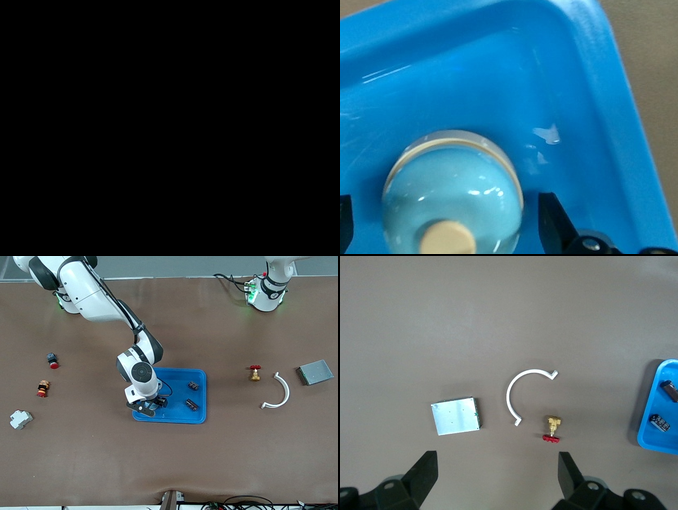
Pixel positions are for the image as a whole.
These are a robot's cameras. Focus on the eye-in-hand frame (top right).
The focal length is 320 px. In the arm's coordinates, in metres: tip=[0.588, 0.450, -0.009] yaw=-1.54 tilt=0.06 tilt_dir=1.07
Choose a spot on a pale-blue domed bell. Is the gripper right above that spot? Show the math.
Pale-blue domed bell: at (452, 210)
Spot straight below the gripper: (445, 199)
Error right in the image ≈ 0.009 m
Error up in the image ≈ 0.017 m (measured parallel to the ground, though from here the point appears below the landing spot)
Image right, in the arm's axes = (cos(yaw), sin(yaw)) = (cos(-1.54), sin(-1.54)) = (0.031, -1.000)
Image up, in the arm's axes = (-sin(yaw), cos(yaw)) = (1.000, 0.031)
Move = error right × image right + error up × image up = 0.009 × (0.031, -1.000) + 0.017 × (1.000, 0.031) = (0.017, -0.008) m
Goal = tip + move = (0.588, 0.450) + (0.017, -0.008) = (0.605, 0.442) m
Length of the move = √(0.017² + (-0.008)²) = 0.019 m
Lined up (within 0.02 m)? 0.019 < 0.02, so yes
